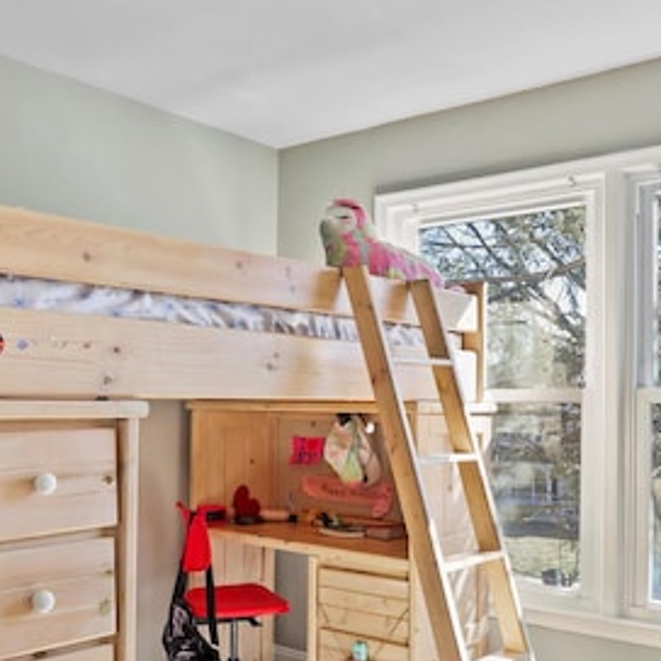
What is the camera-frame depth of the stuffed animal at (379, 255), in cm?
279.9
